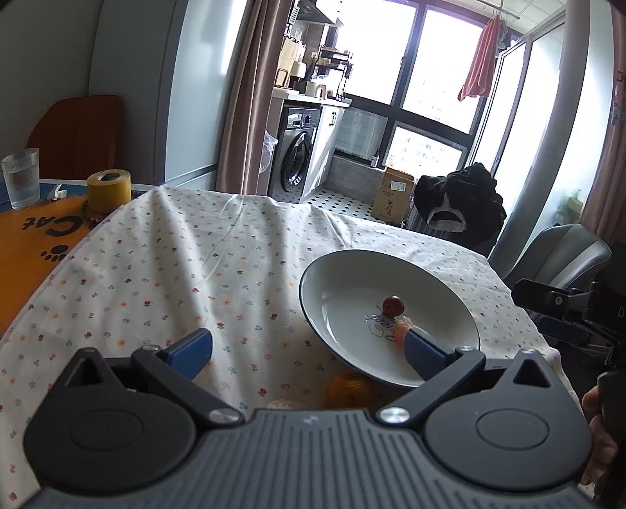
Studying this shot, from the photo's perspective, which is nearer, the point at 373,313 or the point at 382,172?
the point at 373,313

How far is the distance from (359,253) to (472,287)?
22.6 cm

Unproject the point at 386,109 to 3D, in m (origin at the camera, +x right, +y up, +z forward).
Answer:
(0.743, 1.441, 2.439)

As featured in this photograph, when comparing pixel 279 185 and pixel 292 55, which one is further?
pixel 279 185

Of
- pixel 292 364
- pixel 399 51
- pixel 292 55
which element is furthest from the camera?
pixel 399 51

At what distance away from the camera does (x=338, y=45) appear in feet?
7.51

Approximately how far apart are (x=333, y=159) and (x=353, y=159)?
203 mm

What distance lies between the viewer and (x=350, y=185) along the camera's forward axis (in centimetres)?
278.6

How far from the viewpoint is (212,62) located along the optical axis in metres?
0.81

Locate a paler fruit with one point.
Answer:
(285, 403)

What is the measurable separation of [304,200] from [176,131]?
5.425ft

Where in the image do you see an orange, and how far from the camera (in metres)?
[348, 389], 0.200 metres

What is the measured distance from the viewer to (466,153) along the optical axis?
2.33 metres

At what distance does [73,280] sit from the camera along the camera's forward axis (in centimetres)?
24.2

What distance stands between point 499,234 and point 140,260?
1.38 metres

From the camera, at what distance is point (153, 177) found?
33.97 inches

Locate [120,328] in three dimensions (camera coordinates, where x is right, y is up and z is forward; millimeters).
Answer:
(-174, -62, 223)

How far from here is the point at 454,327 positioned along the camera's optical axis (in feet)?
0.99

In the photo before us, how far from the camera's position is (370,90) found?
8.014ft
